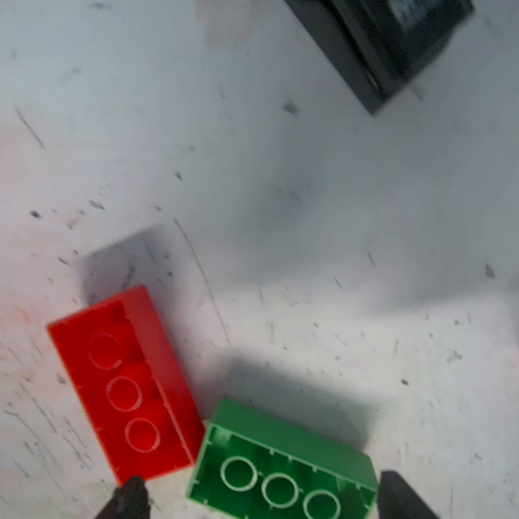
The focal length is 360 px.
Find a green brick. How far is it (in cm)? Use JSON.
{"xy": [297, 484], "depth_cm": 12.6}
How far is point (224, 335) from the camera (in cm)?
14.7
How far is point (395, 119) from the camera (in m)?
0.127
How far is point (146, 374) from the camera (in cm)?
13.4
